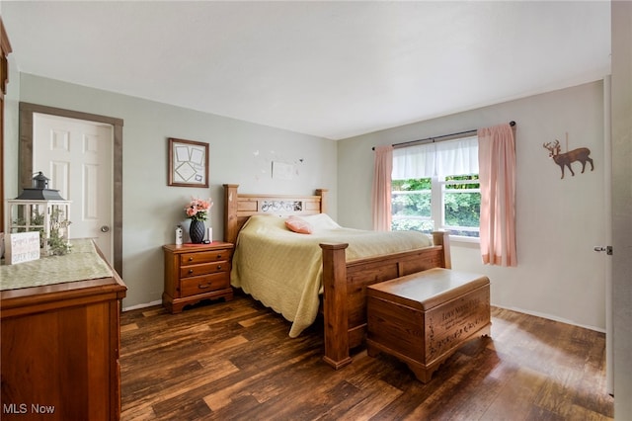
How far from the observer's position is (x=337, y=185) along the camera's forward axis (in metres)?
5.25

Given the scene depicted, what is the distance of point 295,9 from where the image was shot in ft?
5.67

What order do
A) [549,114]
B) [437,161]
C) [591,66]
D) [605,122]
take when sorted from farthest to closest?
1. [437,161]
2. [549,114]
3. [591,66]
4. [605,122]

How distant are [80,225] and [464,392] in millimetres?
3695

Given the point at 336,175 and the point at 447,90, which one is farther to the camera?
the point at 336,175

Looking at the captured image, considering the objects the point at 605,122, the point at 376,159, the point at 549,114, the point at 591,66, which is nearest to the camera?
the point at 605,122

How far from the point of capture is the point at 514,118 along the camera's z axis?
3.15 m

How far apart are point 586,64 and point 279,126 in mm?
3434

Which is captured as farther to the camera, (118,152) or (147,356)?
(118,152)

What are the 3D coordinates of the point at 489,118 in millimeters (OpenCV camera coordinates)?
(2058, -1097, 3350)

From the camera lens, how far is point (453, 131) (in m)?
3.65

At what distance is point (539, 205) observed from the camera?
9.84 feet

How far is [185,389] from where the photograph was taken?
180cm

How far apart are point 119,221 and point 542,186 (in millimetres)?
4539

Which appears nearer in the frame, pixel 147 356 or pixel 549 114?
pixel 147 356

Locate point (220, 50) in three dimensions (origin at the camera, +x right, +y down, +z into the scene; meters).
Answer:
(-0.74, -1.24, 2.20)

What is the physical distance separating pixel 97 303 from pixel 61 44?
2.30 metres

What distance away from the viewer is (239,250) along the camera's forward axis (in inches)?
145

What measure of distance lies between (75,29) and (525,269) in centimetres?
454

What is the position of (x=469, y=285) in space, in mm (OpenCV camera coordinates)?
(1227, 596, 2254)

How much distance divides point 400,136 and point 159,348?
3.91 m

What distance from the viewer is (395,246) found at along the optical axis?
2.67 meters

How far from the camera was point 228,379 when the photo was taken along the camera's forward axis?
1.91m
